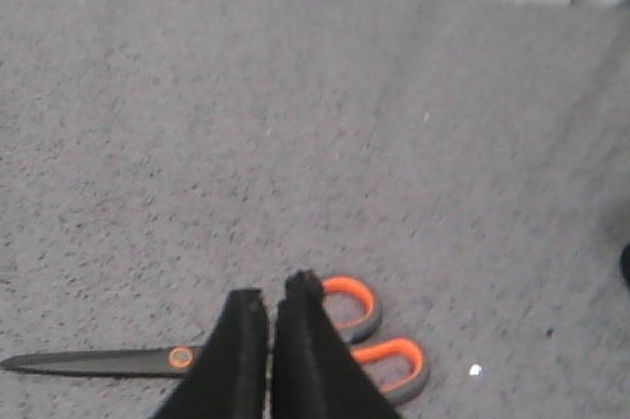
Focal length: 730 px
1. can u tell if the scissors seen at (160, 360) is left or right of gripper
My answer: left.
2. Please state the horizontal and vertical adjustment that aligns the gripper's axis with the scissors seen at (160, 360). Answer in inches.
Move 2.0 inches to the left and 5.8 inches down.
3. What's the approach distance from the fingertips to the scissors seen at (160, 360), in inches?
Estimated 7.4 inches.
